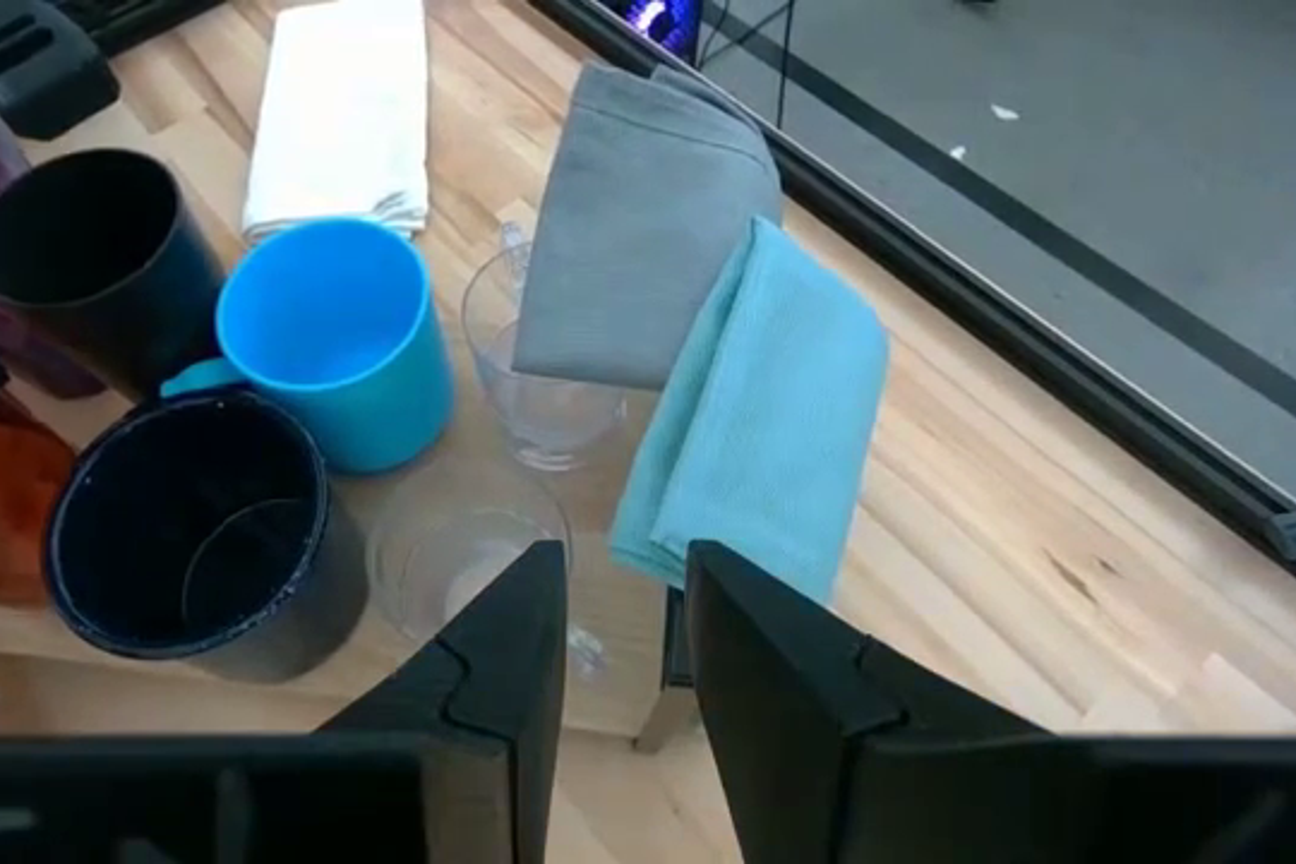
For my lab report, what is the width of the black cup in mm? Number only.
71
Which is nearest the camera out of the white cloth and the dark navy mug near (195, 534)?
dark navy mug
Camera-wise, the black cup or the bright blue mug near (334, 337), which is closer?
black cup
